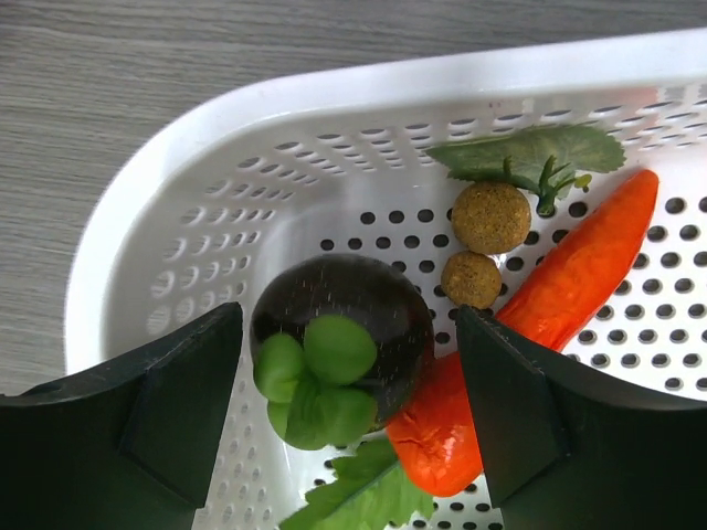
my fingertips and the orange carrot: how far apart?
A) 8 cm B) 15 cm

A

